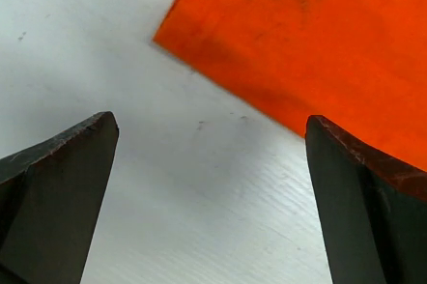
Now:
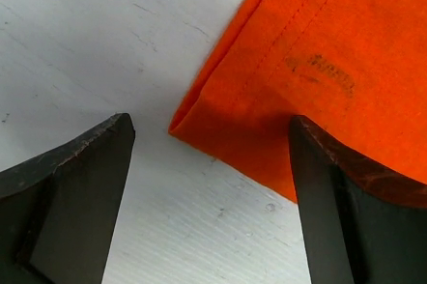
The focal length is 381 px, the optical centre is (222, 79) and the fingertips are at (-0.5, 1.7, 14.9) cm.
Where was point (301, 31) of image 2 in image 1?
out of view
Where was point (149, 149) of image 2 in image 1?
[137, 62]
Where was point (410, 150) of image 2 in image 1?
[362, 60]
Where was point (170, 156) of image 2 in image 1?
[155, 69]
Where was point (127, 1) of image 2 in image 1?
out of view
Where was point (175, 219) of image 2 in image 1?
[159, 134]
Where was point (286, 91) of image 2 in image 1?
[250, 5]
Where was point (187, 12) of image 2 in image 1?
out of view
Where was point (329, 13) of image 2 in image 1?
out of view
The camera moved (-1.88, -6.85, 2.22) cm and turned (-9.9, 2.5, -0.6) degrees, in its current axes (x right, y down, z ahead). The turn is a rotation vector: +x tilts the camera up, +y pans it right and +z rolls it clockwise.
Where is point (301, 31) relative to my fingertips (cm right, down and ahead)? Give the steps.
Same point in image 1: out of view, so can't triangulate
Depth ≈ 14.0 cm
Right of the camera = (x − centre x) × depth / focal length = (301 − 222) × 14.0 / 381 = 2.9 cm
Down from the camera = (y − centre y) × depth / focal length = (31 − 79) × 14.0 / 381 = -1.8 cm
From the fingertips = (right, down, depth) − fingertips = (2.9, -1.8, 14.0) − (-0.5, 1.7, 14.9) = (3.4, -3.5, -0.9) cm
If I closed now, would that point be between the fingertips? no
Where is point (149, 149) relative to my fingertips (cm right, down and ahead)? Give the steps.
Same point in image 1: (137, 62)
Lens distortion: small
Without the rotation = (137, 62) rotated by (9.9, -2.5, 0.6) degrees = (118, -7)
Shift in y = -7 − 149 = -156 px
Pixels from centre = -7 − 79 = -86 px
Depth = (focal length × move down − pixels from centre × move ahead) / shift = (381 × (-6.85) − (-86) × 2.22) / (-156) = (-2609.85 − (-190.92)) / (-156) = -2418.93 / (-156) = 15.5 cm
Right of the camera = (x − centre x) × depth / focal length = (149 − 222) × 15.5 / 381 = -3.0 cm
Down from the camera = (y − centre y) × depth / focal length = (149 − 79) × 15.5 / 381 = 2.8 cm
From the fingertips = (right, down, depth) − fingertips = (-3.0, 2.8, 15.5) − (-0.5, 1.7, 14.9) = (-2.5, 1.1, 0.6) cm
If I closed now, would that point be between the fingertips? maybe
